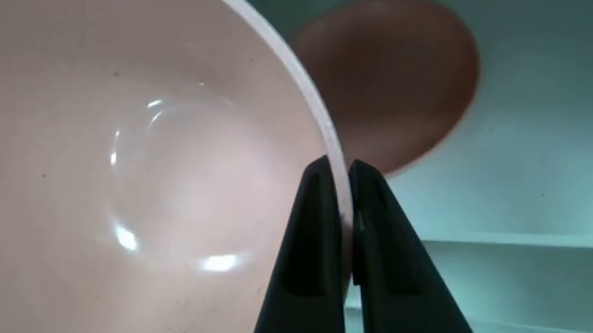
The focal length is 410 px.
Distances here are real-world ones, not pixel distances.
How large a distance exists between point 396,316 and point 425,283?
12 mm

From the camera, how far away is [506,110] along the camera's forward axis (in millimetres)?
221

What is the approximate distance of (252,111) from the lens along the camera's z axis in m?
0.149

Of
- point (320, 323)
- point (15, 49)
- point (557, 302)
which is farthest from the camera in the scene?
point (557, 302)

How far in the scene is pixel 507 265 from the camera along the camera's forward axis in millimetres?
429

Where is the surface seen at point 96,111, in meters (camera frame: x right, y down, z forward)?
(-0.077, -0.021, 0.162)

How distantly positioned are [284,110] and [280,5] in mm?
256

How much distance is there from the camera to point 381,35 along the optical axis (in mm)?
297

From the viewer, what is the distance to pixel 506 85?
0.742 ft

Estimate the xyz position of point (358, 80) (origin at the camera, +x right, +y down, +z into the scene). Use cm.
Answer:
(4.6, -6.2, 29.7)

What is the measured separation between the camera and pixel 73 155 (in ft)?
0.539

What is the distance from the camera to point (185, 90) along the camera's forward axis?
159 mm

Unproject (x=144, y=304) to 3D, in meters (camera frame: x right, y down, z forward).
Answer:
(-0.062, 0.057, 0.166)

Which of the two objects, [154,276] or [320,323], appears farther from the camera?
[154,276]

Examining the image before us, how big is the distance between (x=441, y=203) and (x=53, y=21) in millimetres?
189

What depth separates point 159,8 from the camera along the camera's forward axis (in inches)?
4.97

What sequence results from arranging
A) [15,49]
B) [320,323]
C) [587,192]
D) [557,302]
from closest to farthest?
[320,323], [15,49], [587,192], [557,302]

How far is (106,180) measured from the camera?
172mm

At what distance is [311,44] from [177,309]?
0.739 ft

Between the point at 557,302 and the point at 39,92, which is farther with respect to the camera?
the point at 557,302

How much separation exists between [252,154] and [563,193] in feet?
0.505

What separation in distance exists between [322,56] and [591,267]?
1.127 feet
